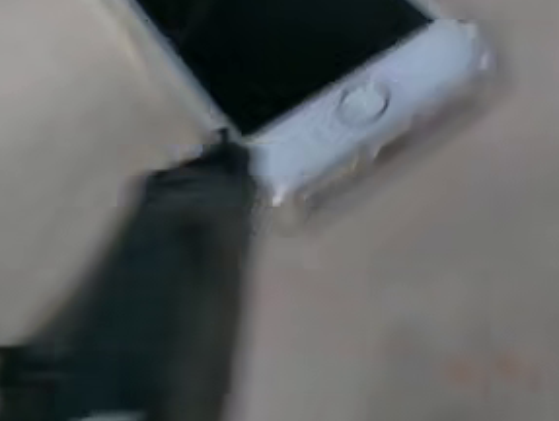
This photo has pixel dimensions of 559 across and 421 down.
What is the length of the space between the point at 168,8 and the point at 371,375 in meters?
0.105

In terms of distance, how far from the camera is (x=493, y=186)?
0.444ft

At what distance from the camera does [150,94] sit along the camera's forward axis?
0.173 meters

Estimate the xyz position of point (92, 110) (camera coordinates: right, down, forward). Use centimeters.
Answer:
(-4.2, -2.3, 17.5)

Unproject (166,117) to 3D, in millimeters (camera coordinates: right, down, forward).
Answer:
(-24, -20, 168)

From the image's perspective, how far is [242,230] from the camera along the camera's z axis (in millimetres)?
92

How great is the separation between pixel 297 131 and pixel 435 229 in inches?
1.41

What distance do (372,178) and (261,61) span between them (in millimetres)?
40

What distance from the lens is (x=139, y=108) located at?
0.172 meters

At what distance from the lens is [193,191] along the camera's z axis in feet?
0.274

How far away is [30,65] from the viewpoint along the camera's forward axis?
188mm

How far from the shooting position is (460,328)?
4.73 inches

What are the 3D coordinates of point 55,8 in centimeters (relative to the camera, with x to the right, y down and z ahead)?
(-5.7, -5.1, 19.7)

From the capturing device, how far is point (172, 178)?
0.086m

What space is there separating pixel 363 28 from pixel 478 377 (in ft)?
0.265

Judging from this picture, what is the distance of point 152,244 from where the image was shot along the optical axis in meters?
0.074

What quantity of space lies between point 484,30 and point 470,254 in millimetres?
52

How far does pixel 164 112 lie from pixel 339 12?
0.145 ft
